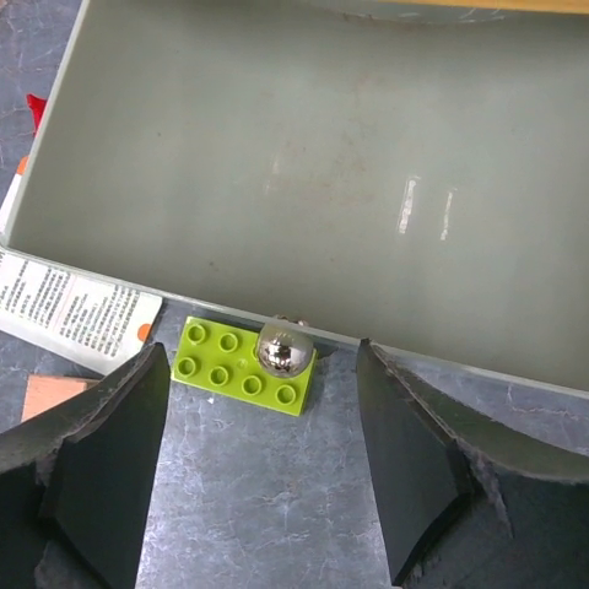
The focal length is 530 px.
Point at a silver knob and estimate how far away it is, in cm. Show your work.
Location: (284, 347)
Edges: (257, 343), (309, 362)
Size in the image = √((309 - 257)² + (362 - 343)²) = 55 px
Physical size ≈ 2.1 cm
Distance = focal length · physical size / size in the image = 530 · 2.1 / 55 = 20.2 cm
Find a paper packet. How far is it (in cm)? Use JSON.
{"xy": [63, 308], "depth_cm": 27.9}
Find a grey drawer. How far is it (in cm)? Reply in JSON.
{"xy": [340, 161], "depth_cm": 25.6}
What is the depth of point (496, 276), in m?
0.222
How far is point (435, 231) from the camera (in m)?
0.241
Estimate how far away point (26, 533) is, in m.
0.061
